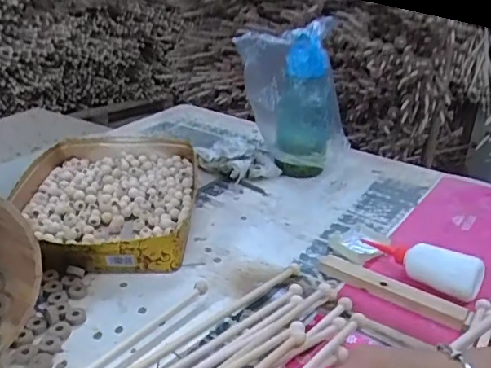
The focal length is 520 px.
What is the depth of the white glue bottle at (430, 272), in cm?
74.8
